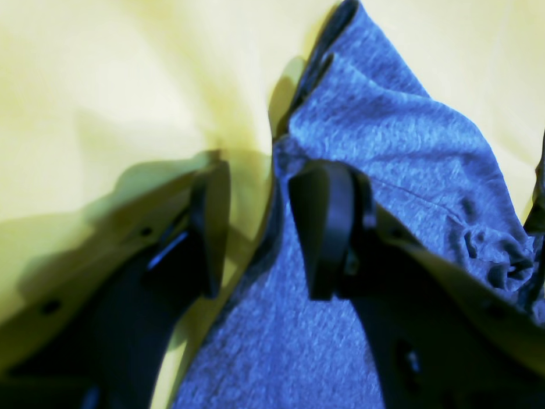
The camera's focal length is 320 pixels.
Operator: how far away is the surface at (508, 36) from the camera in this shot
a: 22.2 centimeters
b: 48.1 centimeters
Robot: a
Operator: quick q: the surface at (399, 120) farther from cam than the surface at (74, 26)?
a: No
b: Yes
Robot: b
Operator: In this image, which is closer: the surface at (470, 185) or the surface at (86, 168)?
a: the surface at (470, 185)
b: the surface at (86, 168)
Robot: b
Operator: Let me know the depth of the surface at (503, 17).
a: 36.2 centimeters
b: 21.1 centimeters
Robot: b
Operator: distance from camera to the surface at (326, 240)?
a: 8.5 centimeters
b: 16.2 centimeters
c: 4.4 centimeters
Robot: a
